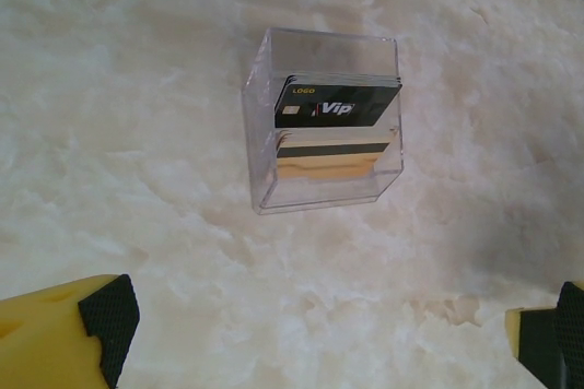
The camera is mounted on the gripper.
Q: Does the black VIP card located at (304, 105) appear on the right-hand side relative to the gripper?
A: no
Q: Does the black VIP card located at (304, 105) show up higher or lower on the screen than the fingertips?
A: higher
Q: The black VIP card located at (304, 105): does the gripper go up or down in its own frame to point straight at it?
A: down
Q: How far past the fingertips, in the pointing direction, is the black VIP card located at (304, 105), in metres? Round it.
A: 0.21
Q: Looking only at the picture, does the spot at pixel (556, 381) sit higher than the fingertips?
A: no
